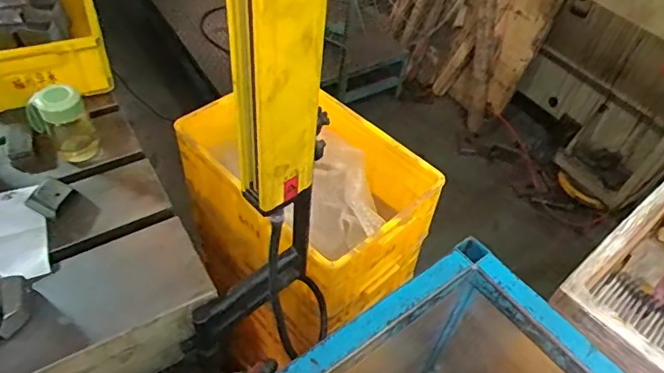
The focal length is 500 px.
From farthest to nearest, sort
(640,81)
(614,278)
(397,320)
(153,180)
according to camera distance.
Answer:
(640,81) → (614,278) → (153,180) → (397,320)

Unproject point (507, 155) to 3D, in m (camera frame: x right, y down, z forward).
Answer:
(0.905, -0.159, 2.590)

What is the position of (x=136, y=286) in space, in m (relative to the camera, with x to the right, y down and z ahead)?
(-0.294, 0.150, 0.756)

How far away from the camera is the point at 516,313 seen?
70.1 cm

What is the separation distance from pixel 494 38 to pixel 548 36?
0.957 feet

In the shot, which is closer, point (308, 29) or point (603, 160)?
point (308, 29)

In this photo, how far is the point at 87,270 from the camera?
760mm

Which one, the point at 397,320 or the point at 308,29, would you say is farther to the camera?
the point at 397,320

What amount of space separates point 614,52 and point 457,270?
80.49 inches

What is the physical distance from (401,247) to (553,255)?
1.556m

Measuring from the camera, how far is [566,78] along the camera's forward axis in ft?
8.375

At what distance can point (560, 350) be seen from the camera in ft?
2.185

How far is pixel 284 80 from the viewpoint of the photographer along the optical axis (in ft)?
1.434

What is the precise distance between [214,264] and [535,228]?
169.4 centimetres

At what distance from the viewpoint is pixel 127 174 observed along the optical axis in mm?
869

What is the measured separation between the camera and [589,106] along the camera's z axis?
2.511 meters

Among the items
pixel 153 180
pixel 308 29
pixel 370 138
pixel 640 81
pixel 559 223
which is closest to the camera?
pixel 308 29

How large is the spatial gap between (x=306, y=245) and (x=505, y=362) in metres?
0.396

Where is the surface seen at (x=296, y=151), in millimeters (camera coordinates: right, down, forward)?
(-37, -37, 519)

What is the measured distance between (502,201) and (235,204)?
5.851 ft

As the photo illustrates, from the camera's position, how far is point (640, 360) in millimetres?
1182

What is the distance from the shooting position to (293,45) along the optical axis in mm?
420
